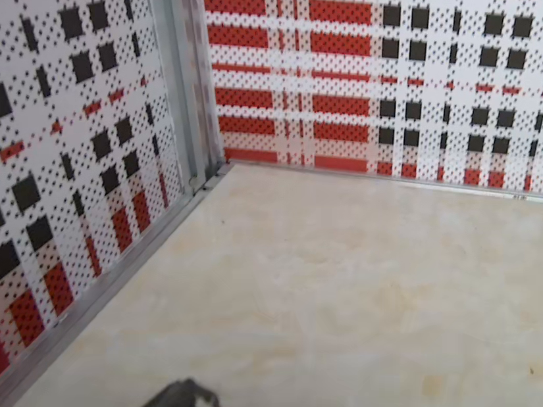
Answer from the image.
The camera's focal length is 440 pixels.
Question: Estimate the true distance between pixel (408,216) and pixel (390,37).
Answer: Roughly 0.186 meters

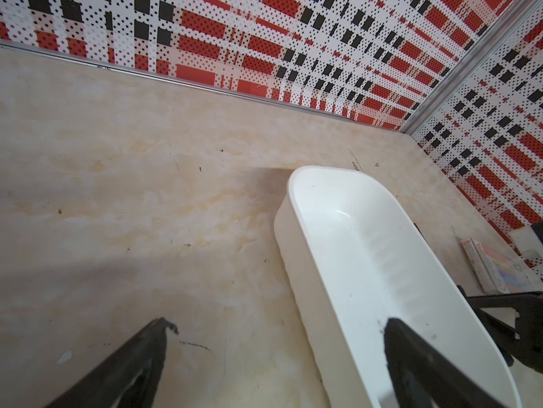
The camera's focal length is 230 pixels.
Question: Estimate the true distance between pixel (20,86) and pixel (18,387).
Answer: Roughly 0.301 meters

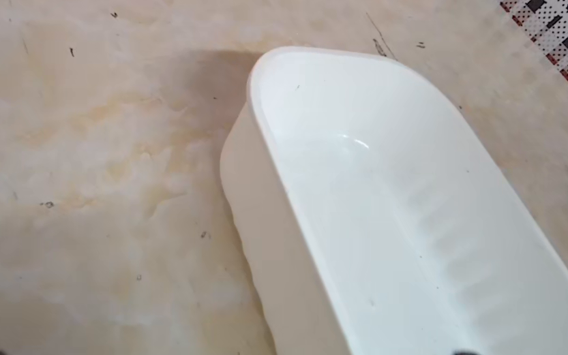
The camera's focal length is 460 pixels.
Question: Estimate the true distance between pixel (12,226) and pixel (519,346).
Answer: Roughly 0.285 meters

